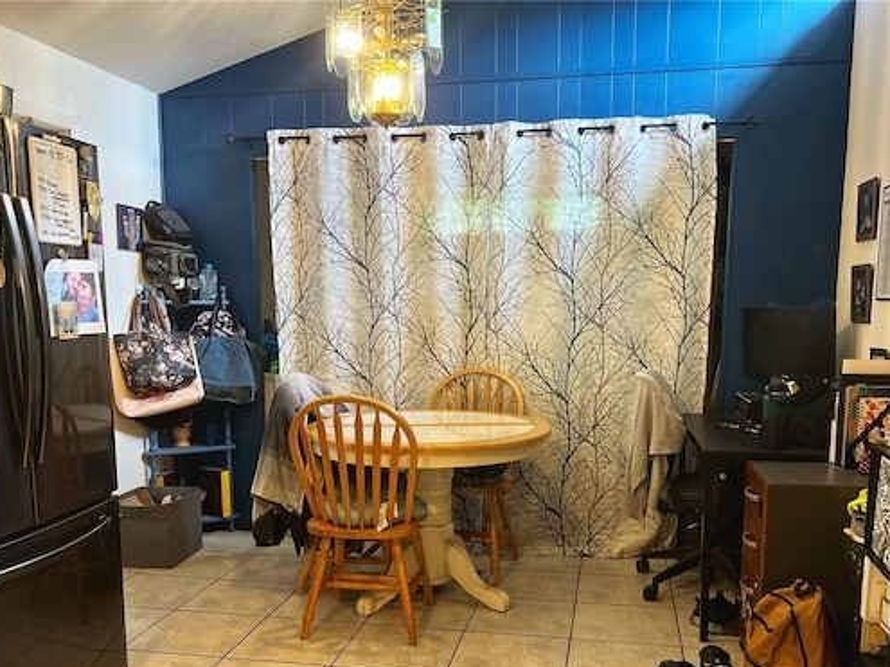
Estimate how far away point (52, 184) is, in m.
2.453
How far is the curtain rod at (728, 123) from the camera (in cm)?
399.5
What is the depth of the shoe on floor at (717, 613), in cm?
339.6
